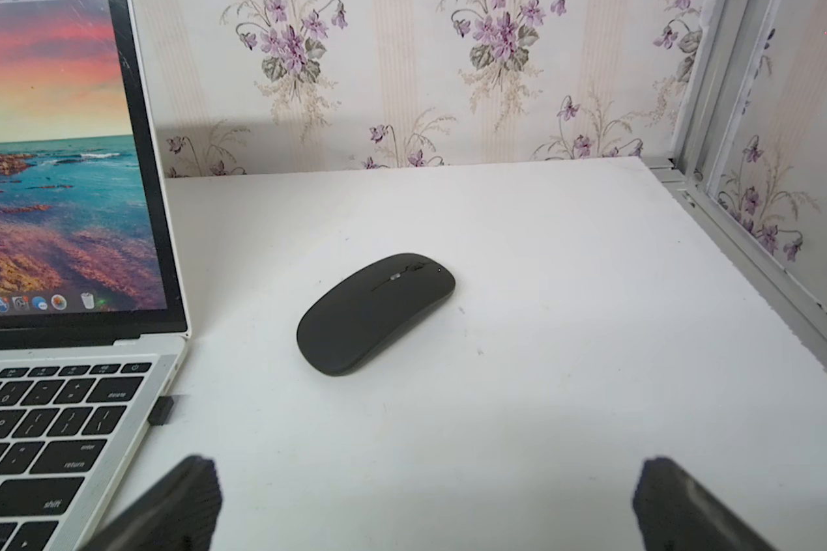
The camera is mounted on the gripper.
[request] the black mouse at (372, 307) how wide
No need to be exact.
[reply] 5 cm
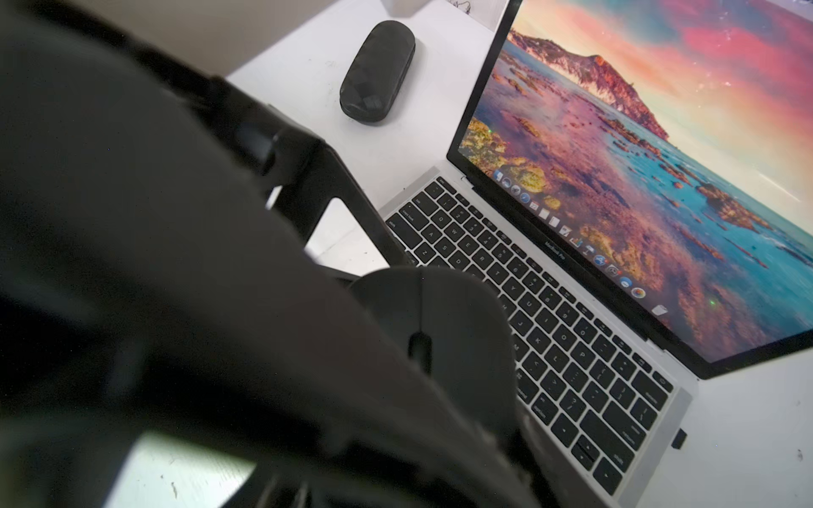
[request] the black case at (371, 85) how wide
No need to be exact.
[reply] 7 cm
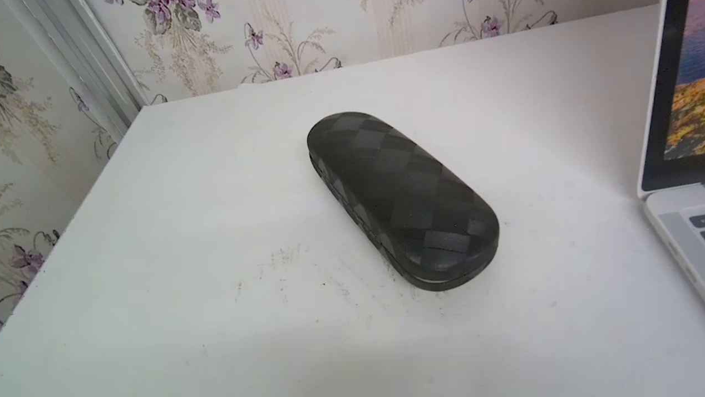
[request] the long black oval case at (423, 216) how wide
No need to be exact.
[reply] 6 cm
